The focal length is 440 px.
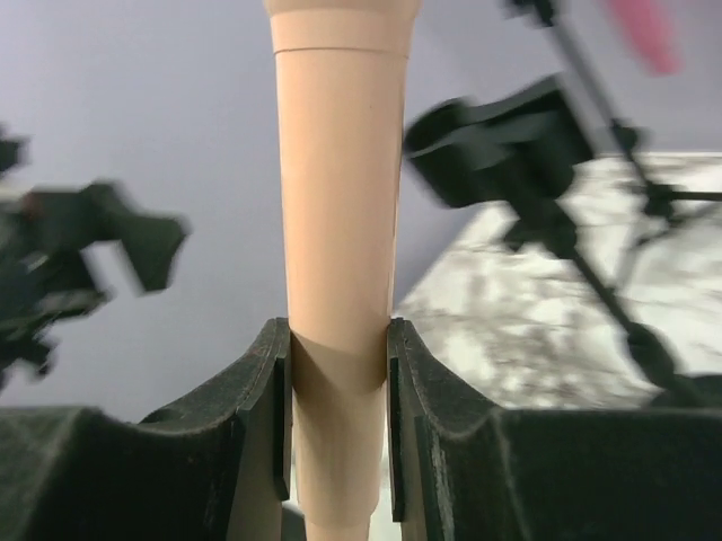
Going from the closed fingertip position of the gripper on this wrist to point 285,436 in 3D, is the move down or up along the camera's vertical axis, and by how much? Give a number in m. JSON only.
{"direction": "down", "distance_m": 0.023}

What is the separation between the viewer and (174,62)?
23.62 inches

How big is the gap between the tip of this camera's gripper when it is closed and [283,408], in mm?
43

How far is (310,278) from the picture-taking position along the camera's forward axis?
0.390 feet

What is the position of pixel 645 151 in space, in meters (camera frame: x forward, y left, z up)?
(0.577, -0.371, 0.160)

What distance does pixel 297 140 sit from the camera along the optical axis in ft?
0.354

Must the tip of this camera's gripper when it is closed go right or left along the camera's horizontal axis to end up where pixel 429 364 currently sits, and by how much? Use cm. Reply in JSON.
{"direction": "right", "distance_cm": 2.1}

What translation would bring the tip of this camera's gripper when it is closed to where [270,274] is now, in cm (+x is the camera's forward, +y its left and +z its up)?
(56.7, 14.5, 1.7)

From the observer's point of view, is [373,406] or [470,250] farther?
[470,250]

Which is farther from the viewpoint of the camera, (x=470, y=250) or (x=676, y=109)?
(x=470, y=250)

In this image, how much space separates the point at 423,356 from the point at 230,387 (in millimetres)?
45

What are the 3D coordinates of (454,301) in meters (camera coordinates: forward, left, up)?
(0.662, -0.134, -0.043)

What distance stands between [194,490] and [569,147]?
0.611ft

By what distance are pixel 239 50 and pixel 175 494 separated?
26.93 inches

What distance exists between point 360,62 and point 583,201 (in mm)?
582

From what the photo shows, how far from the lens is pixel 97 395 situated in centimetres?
66.9

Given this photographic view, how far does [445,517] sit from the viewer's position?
6.3 centimetres

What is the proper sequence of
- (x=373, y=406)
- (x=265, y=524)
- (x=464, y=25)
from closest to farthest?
1. (x=265, y=524)
2. (x=373, y=406)
3. (x=464, y=25)

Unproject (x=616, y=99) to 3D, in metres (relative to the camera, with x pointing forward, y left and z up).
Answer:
(0.557, -0.321, 0.220)

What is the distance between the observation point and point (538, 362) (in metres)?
0.489

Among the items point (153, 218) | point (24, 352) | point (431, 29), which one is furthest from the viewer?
point (431, 29)

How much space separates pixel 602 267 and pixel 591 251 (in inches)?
1.26

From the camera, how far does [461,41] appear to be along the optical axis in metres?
0.679

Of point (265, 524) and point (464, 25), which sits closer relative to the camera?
point (265, 524)

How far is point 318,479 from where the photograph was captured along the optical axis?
143mm

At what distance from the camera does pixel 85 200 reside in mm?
328

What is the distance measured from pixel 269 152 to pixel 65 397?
1.560ft
